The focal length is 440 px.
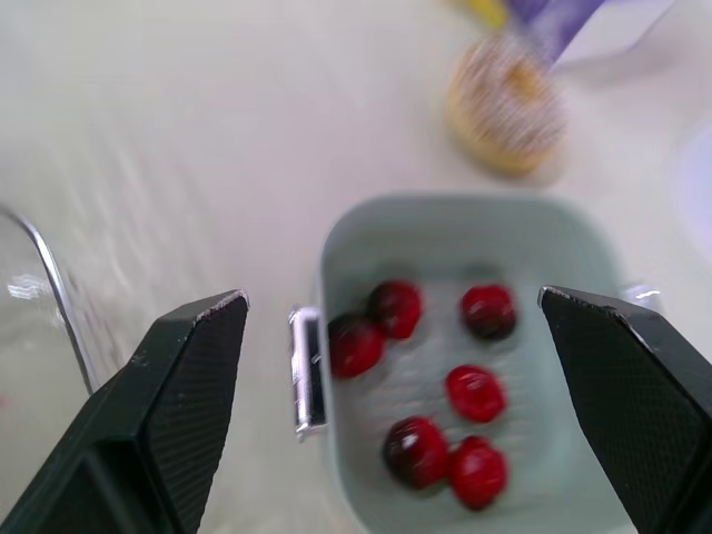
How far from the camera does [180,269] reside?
0.226 metres

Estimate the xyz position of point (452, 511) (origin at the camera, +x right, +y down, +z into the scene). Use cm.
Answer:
(4.5, 11.5, 20.8)

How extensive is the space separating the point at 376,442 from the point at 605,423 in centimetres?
15.0

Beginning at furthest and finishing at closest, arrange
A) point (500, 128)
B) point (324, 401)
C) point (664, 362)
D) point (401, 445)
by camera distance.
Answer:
point (500, 128) → point (401, 445) → point (324, 401) → point (664, 362)

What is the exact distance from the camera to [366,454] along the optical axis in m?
0.209

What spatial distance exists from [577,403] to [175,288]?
0.191 m

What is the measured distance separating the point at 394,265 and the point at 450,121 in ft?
0.396

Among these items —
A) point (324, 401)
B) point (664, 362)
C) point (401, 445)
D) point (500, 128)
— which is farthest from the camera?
point (500, 128)

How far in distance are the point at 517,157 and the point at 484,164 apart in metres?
0.021

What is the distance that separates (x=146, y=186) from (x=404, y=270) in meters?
0.151

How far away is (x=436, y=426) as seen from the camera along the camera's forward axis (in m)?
0.217

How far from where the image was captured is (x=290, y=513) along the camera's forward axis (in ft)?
0.624

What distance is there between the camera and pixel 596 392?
0.265 ft

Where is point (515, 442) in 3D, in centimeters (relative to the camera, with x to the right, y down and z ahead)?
(8.2, 9.0, 22.7)

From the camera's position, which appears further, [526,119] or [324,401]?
[526,119]

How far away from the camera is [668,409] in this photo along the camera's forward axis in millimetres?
62

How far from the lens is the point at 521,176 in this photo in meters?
0.292

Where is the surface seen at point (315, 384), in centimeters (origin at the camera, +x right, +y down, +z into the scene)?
(-1.6, 4.4, 16.7)

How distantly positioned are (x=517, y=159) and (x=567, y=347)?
209 millimetres

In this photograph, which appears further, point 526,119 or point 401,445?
point 526,119

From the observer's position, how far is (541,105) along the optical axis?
0.297 m

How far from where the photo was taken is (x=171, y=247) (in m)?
0.231
